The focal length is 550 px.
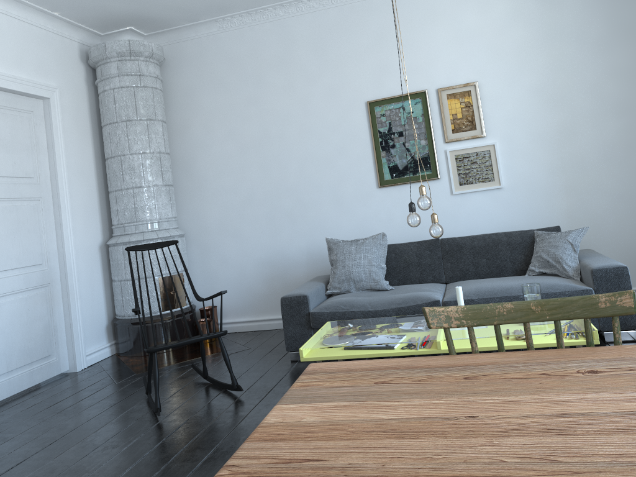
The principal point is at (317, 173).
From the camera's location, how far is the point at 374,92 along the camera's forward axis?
5101 mm

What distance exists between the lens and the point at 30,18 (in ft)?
15.4

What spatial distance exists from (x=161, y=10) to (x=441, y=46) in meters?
2.60

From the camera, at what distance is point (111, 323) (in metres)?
5.15

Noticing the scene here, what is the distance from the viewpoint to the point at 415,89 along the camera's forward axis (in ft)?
16.4

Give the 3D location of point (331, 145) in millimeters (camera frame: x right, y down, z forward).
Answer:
(133, -263, 5195)

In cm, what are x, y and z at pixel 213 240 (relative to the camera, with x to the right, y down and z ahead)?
(-105, 68, 548)

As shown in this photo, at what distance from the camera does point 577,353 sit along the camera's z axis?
1.16 metres

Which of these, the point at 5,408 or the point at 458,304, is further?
the point at 5,408

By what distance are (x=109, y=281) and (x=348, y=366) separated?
14.6ft

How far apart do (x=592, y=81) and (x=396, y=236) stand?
213 cm

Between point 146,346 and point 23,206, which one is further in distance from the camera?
point 23,206

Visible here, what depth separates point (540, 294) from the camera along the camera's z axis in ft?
9.45

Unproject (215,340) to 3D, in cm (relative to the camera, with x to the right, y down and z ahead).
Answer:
(-96, 157, 512)

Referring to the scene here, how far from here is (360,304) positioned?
3.97 meters

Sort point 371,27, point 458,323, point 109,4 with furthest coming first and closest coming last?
point 371,27, point 109,4, point 458,323

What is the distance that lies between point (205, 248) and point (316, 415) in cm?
464

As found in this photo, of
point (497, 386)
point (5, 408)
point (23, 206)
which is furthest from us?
point (23, 206)

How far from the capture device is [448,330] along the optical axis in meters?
1.29

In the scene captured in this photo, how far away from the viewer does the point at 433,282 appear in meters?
4.48

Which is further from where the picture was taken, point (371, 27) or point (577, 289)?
point (371, 27)

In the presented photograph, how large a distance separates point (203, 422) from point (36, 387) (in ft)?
6.61

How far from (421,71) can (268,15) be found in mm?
1607
